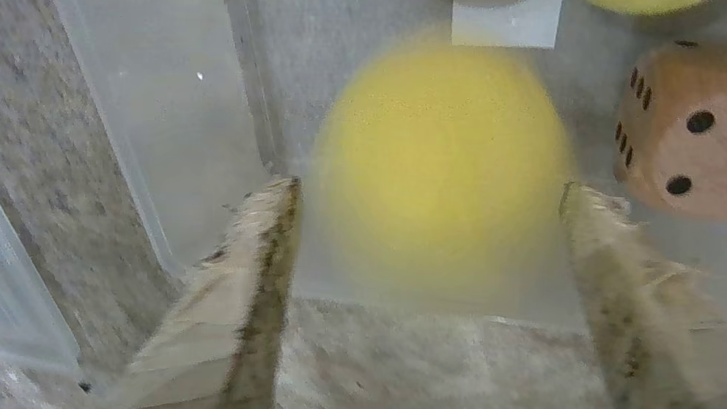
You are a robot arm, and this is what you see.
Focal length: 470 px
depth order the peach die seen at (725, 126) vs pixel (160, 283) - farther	pixel (160, 283)
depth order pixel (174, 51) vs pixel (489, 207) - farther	pixel (174, 51)
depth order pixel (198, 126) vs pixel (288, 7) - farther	pixel (198, 126)
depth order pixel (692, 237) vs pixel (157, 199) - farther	pixel (157, 199)
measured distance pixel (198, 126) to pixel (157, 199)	6.5 cm
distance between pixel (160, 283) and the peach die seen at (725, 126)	33.1 cm
